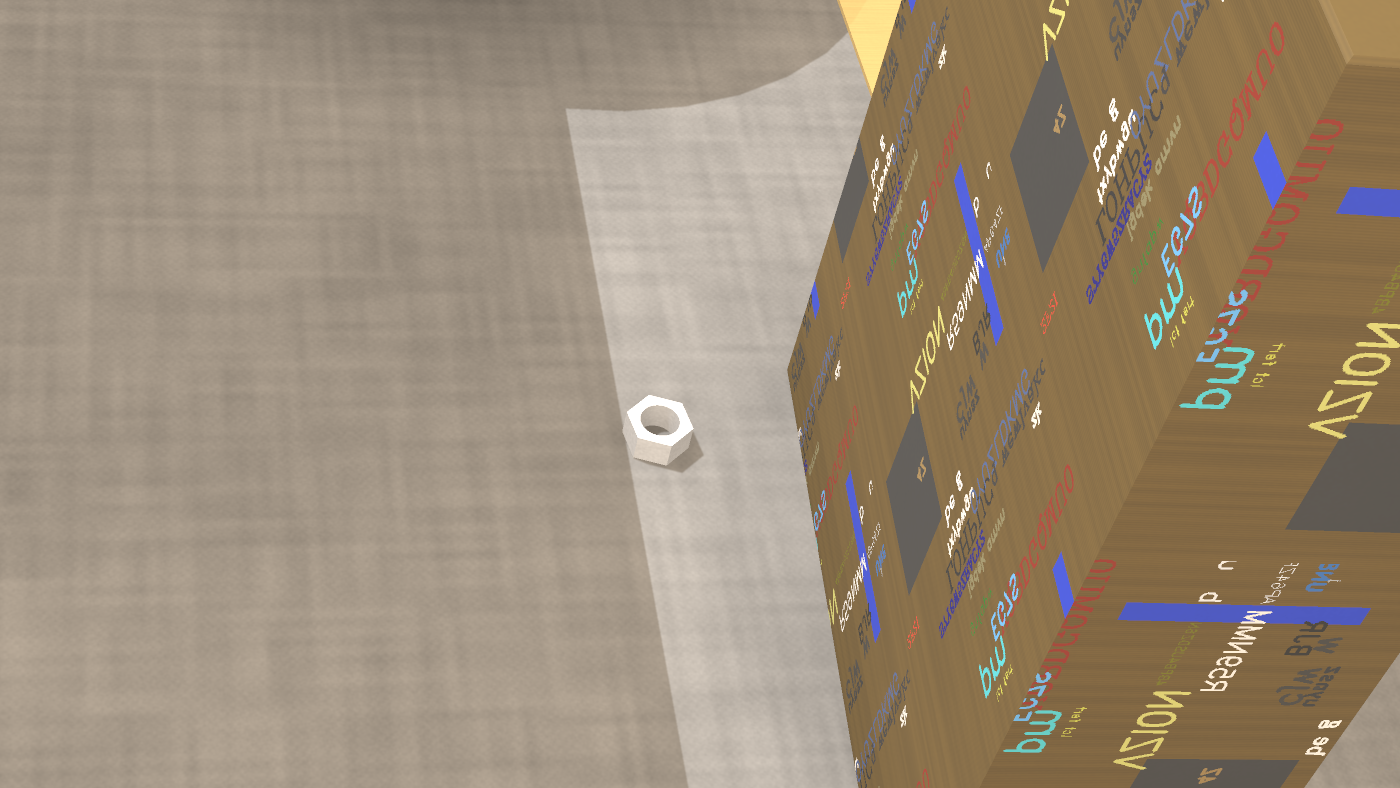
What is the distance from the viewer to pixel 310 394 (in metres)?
0.481

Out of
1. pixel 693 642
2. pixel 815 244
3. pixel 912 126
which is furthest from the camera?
pixel 815 244

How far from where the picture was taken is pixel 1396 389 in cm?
30.0

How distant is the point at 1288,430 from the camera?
305 mm

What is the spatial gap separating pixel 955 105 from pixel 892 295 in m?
0.047

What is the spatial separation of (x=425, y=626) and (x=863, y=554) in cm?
8.8

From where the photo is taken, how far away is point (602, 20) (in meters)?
0.581

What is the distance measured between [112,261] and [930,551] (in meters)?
0.204

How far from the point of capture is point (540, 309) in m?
0.509

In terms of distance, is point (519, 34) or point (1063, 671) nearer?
point (1063, 671)

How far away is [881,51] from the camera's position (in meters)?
0.591

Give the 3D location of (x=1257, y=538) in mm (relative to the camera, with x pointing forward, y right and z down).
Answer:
(323, 80, 21)

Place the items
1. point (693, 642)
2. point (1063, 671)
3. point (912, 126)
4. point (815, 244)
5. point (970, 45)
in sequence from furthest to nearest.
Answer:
point (815, 244) > point (693, 642) > point (912, 126) > point (970, 45) > point (1063, 671)

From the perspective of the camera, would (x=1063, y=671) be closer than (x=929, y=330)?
Yes

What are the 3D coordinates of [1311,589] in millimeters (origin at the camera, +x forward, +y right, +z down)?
(334, 91, 29)

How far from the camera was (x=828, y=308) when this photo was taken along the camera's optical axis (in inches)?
18.72

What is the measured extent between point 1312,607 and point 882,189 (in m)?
0.136

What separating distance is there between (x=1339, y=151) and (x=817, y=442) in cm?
22.4

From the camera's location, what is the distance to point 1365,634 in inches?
13.60

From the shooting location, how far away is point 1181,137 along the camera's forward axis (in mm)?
299

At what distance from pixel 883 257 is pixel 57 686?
0.176 meters

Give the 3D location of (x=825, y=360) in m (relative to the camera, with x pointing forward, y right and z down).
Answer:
(0.476, 0.027, -0.007)

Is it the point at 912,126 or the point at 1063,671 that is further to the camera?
the point at 912,126
